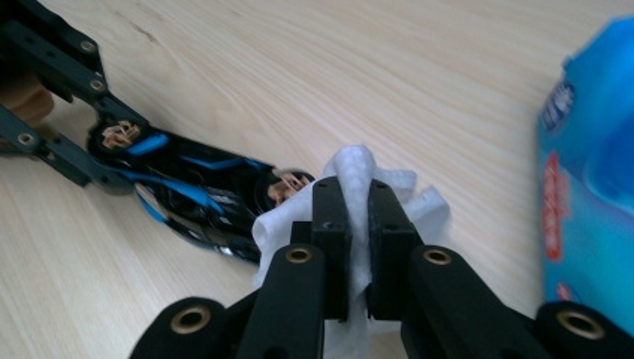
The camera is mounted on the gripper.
Depth order question: does the surface at x=26, y=181 come after the surface at x=75, y=334 going away from the camera? -> yes
camera distance: the surface at x=521, y=287 less than the surface at x=477, y=314? -> no
How far does the camera sit from the surface at x=69, y=41? -> 6.8 inches
Range to the surface at x=568, y=175? -> 6.0 inches
Give the depth of the surface at x=465, y=252 relative to the camera. -> 6.8 inches
